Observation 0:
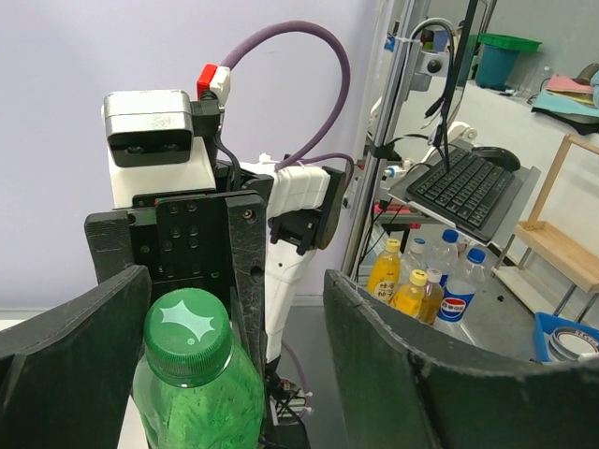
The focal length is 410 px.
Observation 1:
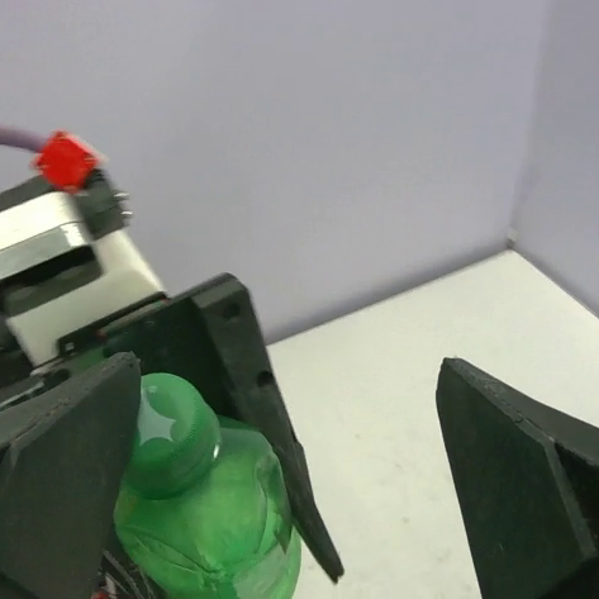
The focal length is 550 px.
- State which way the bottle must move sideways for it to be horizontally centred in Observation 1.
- Right
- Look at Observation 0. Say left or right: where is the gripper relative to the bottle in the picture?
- Right
